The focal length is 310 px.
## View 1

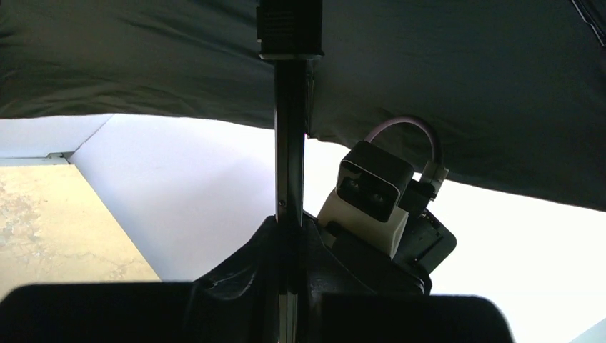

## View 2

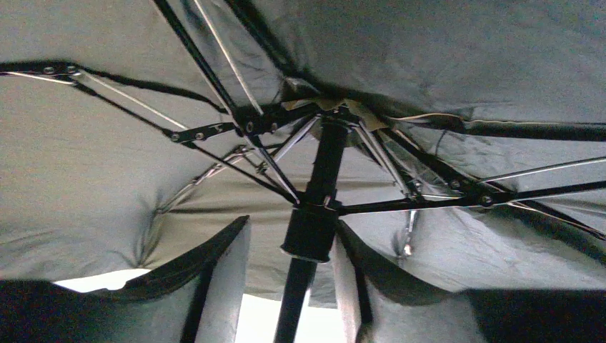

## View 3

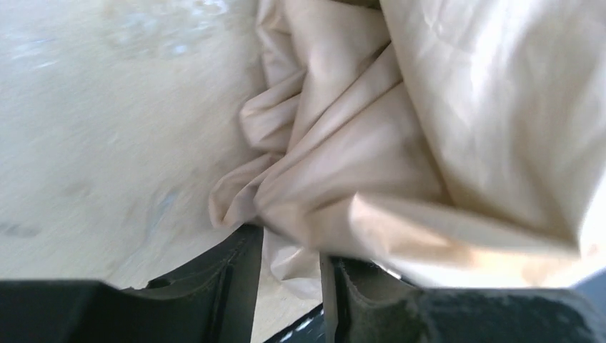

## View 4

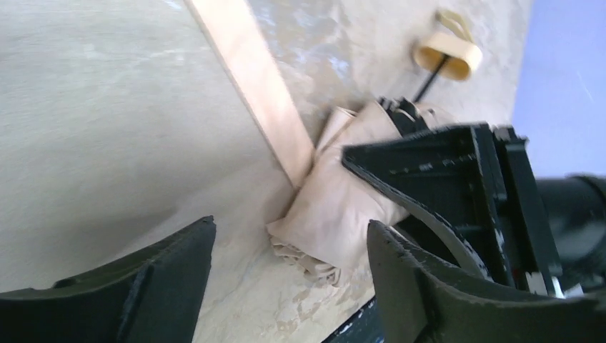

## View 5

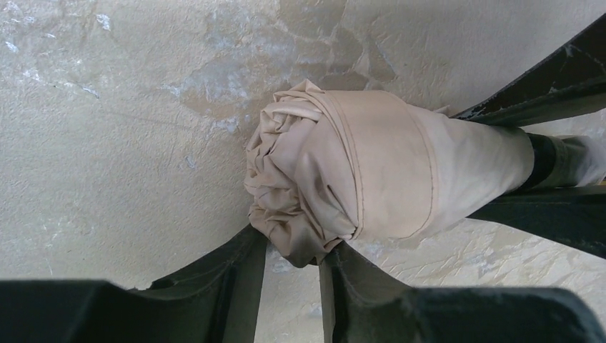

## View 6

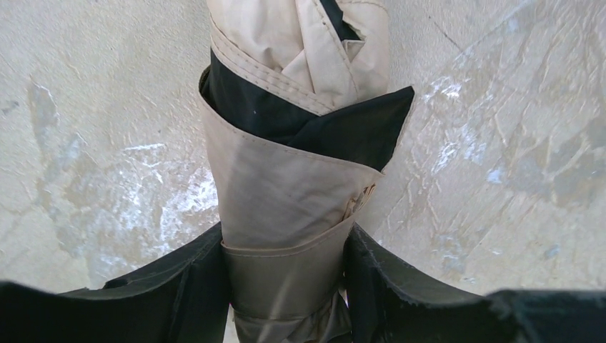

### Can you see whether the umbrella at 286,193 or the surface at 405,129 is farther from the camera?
the surface at 405,129

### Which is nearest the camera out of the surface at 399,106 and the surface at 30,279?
the surface at 399,106

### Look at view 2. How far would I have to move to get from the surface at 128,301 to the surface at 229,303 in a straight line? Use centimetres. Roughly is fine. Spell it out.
six centimetres

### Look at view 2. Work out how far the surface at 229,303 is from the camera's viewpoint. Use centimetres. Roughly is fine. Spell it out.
ten centimetres

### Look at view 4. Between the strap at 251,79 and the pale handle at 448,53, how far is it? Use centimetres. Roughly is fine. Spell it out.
twenty centimetres

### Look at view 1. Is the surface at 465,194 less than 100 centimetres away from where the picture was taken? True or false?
true

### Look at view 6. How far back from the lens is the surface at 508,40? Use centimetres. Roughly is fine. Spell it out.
thirteen centimetres

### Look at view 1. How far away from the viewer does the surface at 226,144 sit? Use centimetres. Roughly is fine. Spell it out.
seventy-two centimetres

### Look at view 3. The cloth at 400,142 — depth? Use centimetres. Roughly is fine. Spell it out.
ten centimetres

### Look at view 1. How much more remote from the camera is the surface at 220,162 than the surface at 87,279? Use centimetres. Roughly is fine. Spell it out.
fifteen centimetres

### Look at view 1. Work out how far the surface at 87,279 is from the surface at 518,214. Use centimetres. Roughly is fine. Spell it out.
eighty-seven centimetres

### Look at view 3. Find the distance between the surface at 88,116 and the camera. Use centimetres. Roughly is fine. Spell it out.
eleven centimetres

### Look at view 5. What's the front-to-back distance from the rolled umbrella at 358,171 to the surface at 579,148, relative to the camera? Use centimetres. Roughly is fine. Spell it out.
three centimetres

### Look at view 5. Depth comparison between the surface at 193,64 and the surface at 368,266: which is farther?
the surface at 193,64

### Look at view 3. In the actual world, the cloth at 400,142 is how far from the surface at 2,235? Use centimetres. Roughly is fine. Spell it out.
fifteen centimetres

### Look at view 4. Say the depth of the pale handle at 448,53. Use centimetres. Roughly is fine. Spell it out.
twenty-seven centimetres

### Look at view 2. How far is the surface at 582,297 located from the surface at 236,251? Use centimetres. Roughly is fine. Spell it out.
ten centimetres

